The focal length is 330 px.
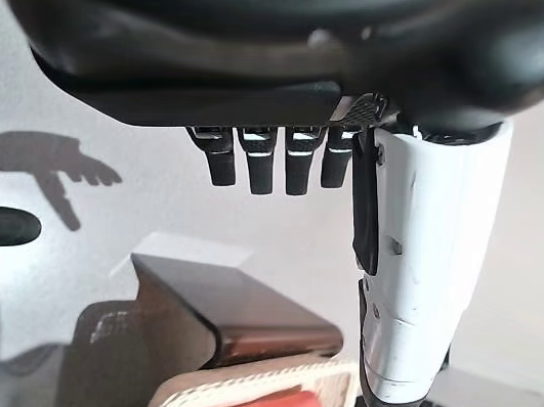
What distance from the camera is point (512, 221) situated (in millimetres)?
1584

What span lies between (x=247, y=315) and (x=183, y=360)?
0.33 metres

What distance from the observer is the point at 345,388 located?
458 mm

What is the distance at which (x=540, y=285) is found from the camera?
60.75 inches

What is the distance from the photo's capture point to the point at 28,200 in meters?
0.54

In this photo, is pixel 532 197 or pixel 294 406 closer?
pixel 294 406

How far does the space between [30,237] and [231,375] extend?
0.41 m

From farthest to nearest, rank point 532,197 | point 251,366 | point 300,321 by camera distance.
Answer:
1. point 532,197
2. point 300,321
3. point 251,366

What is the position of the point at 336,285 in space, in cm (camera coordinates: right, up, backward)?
(21.1, -27.3, -106.7)

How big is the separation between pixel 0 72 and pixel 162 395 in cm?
54.0

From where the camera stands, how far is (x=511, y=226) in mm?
1587

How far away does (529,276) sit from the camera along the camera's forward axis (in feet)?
5.13

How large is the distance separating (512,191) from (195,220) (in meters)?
1.59

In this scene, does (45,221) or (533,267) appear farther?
(533,267)

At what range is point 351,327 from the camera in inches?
43.81

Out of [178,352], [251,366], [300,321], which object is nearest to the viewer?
[251,366]

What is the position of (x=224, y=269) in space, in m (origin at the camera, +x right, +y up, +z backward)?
(-0.108, -0.152, -0.749)

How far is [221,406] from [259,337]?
0.09m

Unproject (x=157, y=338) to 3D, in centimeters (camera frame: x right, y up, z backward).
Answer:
(-23.2, -27.5, -66.5)

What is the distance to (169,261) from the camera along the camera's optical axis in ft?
2.18

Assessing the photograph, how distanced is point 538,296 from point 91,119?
1971mm

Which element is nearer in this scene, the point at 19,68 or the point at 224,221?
the point at 19,68

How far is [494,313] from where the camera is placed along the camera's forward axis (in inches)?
64.47
